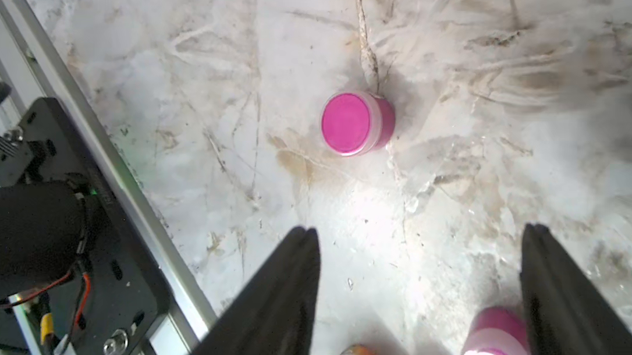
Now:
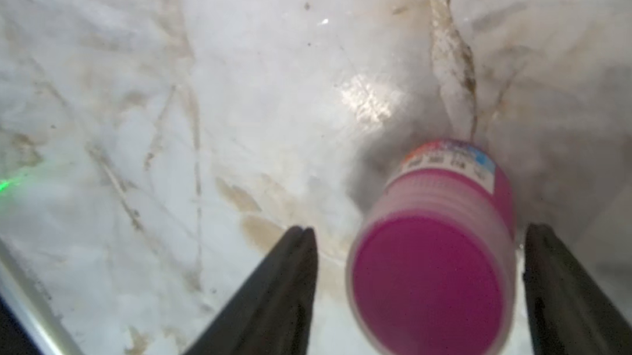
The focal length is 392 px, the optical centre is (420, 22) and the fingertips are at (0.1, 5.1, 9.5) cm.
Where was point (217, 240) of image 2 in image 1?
[264, 167]
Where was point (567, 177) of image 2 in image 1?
[414, 102]
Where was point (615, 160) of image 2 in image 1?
[431, 91]
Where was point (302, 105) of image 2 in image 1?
[308, 90]
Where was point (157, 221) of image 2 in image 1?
[234, 164]
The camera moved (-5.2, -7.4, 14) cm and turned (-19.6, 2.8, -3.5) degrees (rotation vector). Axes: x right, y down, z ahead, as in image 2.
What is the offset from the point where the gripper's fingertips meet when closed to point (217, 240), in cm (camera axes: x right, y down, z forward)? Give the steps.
Match in image 1: (264, 167)
Lens distortion: small
Without the rotation = (264, 167) rotated by (19.6, -2.8, 3.5) degrees = (247, 18)
Shift in y = 18 - 240 = -222 px
Pixels from centre = 18 - 22 = -4 px
Depth = (focal length * move down - pixels from centre * move ahead) / shift = (392 * (-7.4) - (-4) * 14) / (-222) = (-2900.8 - (-56)) / (-222) = -2844.8 / (-222) = 12.8 cm
Right of the camera: about -6.6 cm
Down from the camera: about 6.6 cm
Offset = (right, down, depth) - fingertips = (-6.6, 6.6, 12.8) - (0.1, 5.1, 9.5) = (-6.7, 1.5, 3.3) cm
Is that point where the fingertips would close? no
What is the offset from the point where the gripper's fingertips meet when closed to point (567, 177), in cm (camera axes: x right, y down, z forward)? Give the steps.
Match in image 1: (414, 102)
Lens distortion: small
Without the rotation = (414, 102) rotated by (19.6, -2.8, 3.5) degrees = (394, -35)
Shift in y = -35 - 177 = -212 px
Pixels from centre = -35 - 22 = -57 px
Depth = (focal length * move down - pixels from centre * move ahead) / shift = (392 * (-7.4) - (-57) * 14) / (-212) = (-2900.8 - (-798)) / (-212) = -2102.8 / (-212) = 9.9 cm
Right of the camera: about 3.7 cm
Down from the camera: about 3.7 cm
Offset = (right, down, depth) - fingertips = (3.7, 3.7, 9.9) - (0.1, 5.1, 9.5) = (3.6, -1.4, 0.4) cm
Is that point where the fingertips would close? maybe
